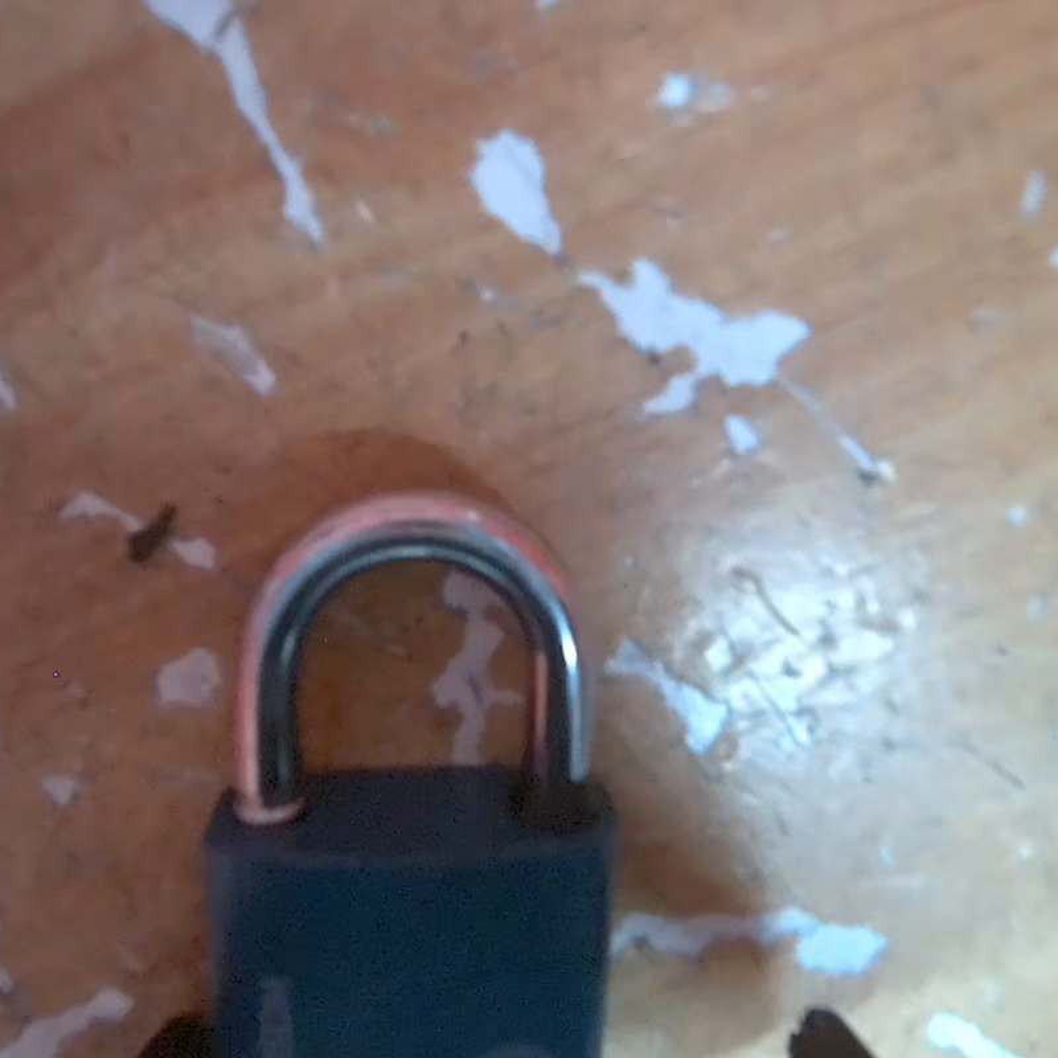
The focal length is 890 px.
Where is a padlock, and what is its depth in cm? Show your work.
Pixel: (410, 893)
Edges: (205, 839), (615, 839)
Size in pixels = 615 - 205 = 410 px
Physical size: about 3.7 cm
Depth = focal length * physical size / size in pixels = 890 * 3.7 / 410 = 8.0 cm
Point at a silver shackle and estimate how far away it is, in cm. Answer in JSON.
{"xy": [445, 529], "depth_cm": 7.8}
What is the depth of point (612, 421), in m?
0.082
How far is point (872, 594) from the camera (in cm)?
8.9
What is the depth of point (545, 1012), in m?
0.082
